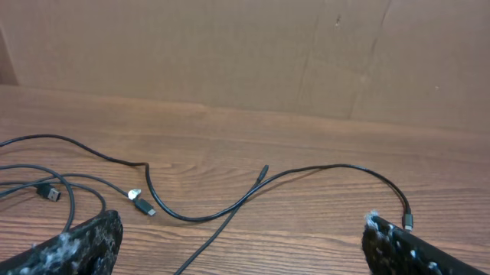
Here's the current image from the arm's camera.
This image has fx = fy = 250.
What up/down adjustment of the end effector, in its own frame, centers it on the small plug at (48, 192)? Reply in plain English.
The gripper's vertical error to the small plug at (48, 192), expressed in its own frame, is 12.0 centimeters down.

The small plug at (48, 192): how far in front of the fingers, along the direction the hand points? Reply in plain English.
The small plug at (48, 192) lies ahead of the gripper tips, along the gripper axis, by 17.0 centimeters.

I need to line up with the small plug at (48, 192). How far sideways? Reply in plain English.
The off-center distance of the small plug at (48, 192) from the gripper centerline is 24.1 centimeters left.

